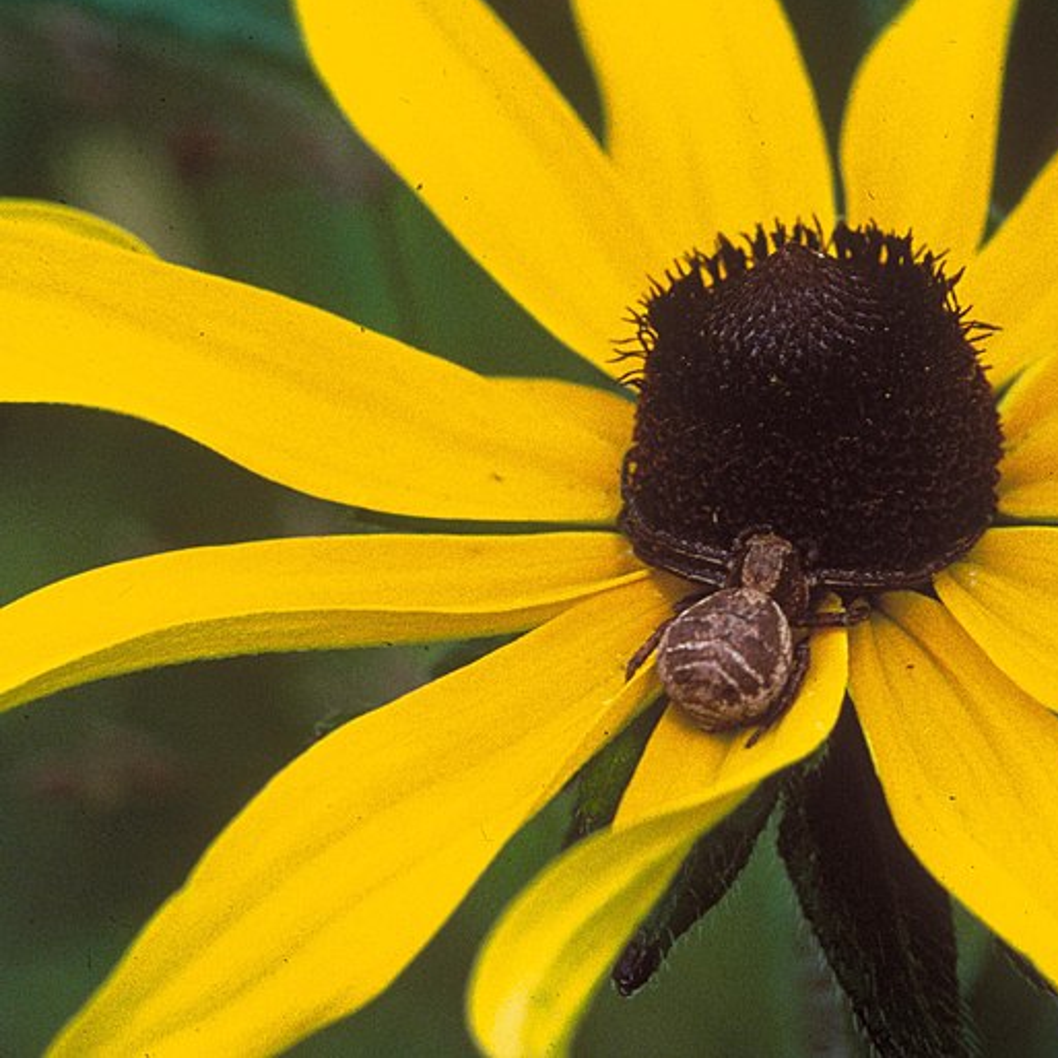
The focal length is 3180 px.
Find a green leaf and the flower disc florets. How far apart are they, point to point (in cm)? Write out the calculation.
Green leaf: at (696, 887), depth: about 10.9 cm
Flower disc florets: at (811, 411), depth: about 11.9 cm
Offset across the image: about 1.7 cm
Depth offset = 11.9 - 10.9 = 1.0 cm
Distance = sqrt(offset across the image^2 + depth offset^2) = sqrt(1.7^2 + 1.0^2) = 2.0 cm
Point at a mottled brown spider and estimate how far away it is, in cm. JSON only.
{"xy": [741, 640], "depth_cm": 11.0}
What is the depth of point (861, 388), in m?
0.12
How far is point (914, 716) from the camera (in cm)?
11.4
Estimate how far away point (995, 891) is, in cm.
10.6
